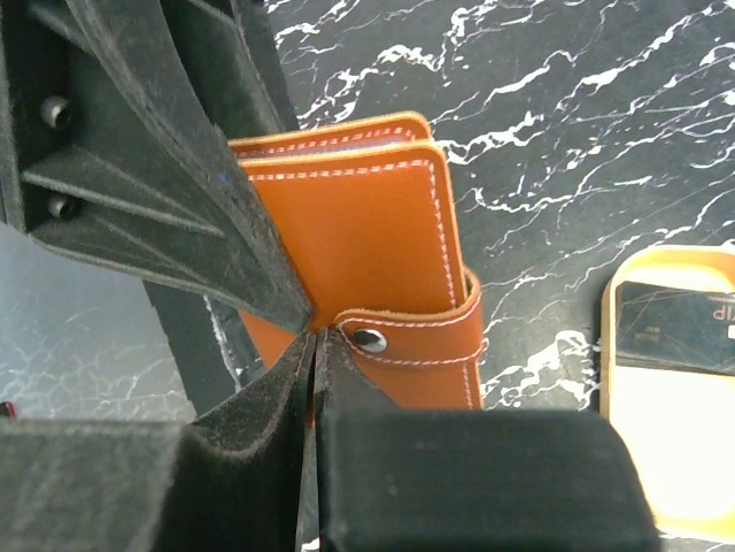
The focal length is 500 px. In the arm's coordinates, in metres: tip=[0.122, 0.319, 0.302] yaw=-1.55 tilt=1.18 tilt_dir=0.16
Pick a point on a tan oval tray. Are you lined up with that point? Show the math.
Tan oval tray: pixel (699, 424)
Spot straight below the gripper: (436, 393)
Gap right in the image ≈ 0.185 m
Gap up in the image ≈ -0.028 m
Image right, in the arm's axes = (cos(yaw), sin(yaw)) = (cos(-1.55), sin(-1.55)) = (0.021, -1.000)
Image up, in the arm's axes = (-sin(yaw), cos(yaw)) = (1.000, 0.021)
Move = gap right · image right + gap up · image up = 0.185 · (0.021, -1.000) + (-0.028) · (1.000, 0.021) = (-0.024, -0.186) m
Goal = tip + move = (0.122, 0.319) + (-0.024, -0.186) = (0.098, 0.133) m
Length of the move = √((-0.024)² + (-0.186)²) = 0.188 m
Lined up (within 0.02 m)? 0.188 ≥ 0.02, so no
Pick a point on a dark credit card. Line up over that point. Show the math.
Dark credit card: pixel (686, 330)
Spot straight below the gripper: (436, 393)
Gap right in the image ≈ 0.181 m
Gap up in the image ≈ 0.036 m
Image right, in the arm's axes = (cos(yaw), sin(yaw)) = (cos(-1.55), sin(-1.55)) = (0.021, -1.000)
Image up, in the arm's axes = (-sin(yaw), cos(yaw)) = (1.000, 0.021)
Move = gap right · image right + gap up · image up = 0.181 · (0.021, -1.000) + 0.036 · (1.000, 0.021) = (0.040, -0.180) m
Goal = tip + move = (0.122, 0.319) + (0.040, -0.180) = (0.162, 0.139) m
Length of the move = √(0.040² + (-0.180)²) = 0.184 m
Lined up before moving (within 0.02 m)? 0.184 ≥ 0.02, so no
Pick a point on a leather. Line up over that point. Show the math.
Leather: pixel (351, 181)
Spot straight below the gripper: (436, 393)
Gap right in the image ≈ 0.025 m (as if seen from straight overhead; perspective puts the point's pixel left of the landing spot)
Gap up in the image ≈ 0.028 m
Image right, in the arm's axes = (cos(yaw), sin(yaw)) = (cos(-1.55), sin(-1.55)) = (0.021, -1.000)
Image up, in the arm's axes = (-sin(yaw), cos(yaw)) = (1.000, 0.021)
Move = gap right · image right + gap up · image up = 0.025 · (0.021, -1.000) + 0.028 · (1.000, 0.021) = (0.029, -0.024) m
Goal = tip + move = (0.122, 0.319) + (0.029, -0.024) = (0.151, 0.295) m
Length of the move = √(0.029² + (-0.024)²) = 0.038 m
Lined up before moving (within 0.02 m)? 0.038 ≥ 0.02, so no
